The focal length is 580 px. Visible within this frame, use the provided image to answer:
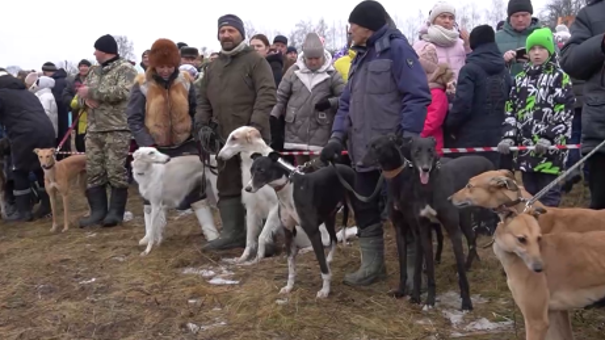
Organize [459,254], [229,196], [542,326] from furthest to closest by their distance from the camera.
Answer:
1. [229,196]
2. [459,254]
3. [542,326]

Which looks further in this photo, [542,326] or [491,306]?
[491,306]

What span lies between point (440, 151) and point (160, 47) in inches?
141

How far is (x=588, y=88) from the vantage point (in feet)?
13.8

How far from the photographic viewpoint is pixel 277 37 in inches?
527

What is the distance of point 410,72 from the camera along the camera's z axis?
484cm

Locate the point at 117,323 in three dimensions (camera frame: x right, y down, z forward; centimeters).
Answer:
(-144, 119, 469)

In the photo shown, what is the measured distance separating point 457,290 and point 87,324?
3.05 meters

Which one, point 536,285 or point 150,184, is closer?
point 536,285

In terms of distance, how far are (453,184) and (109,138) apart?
17.0ft

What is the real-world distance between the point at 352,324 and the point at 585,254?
1907 millimetres

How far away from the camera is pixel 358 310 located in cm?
472

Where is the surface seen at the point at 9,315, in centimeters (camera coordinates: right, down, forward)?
(-245, 122, 508)

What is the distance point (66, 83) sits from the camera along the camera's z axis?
13.1 metres

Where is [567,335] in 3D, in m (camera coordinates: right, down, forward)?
(1.58, 0.99, 3.47)

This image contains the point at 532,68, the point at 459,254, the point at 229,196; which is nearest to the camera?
the point at 459,254

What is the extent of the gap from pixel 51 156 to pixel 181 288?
4317 mm

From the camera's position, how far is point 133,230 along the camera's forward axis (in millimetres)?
8227

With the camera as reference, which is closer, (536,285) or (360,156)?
(536,285)

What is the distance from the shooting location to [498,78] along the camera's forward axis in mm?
6217

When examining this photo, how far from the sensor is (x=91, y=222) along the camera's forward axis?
8743mm

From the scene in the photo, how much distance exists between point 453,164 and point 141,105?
419cm

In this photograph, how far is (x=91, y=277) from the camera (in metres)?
6.12
